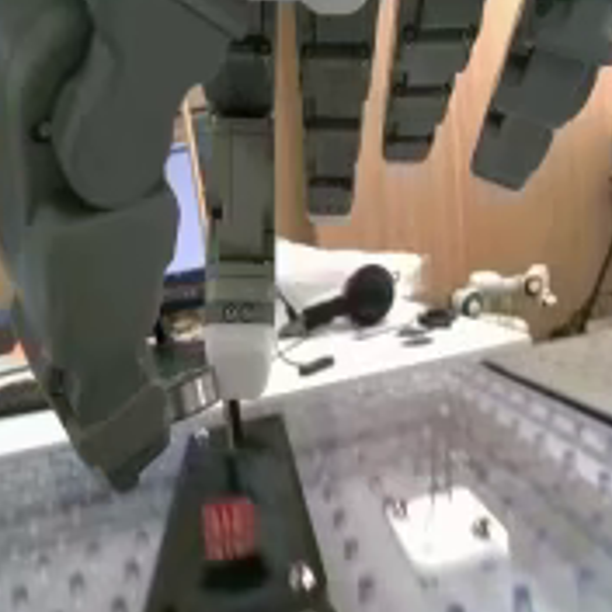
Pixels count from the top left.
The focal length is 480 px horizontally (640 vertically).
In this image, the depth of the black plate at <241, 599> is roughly 0.166 metres.
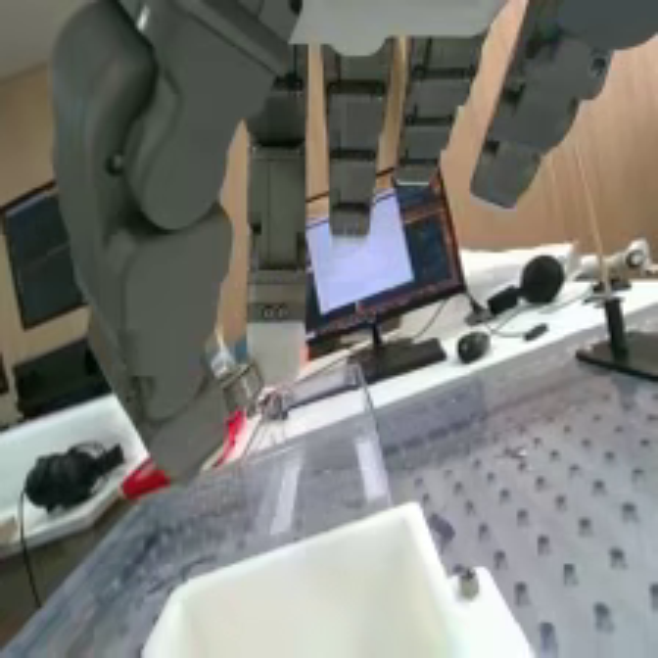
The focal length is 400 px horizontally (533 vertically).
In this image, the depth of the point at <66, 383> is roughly 1.107 metres.
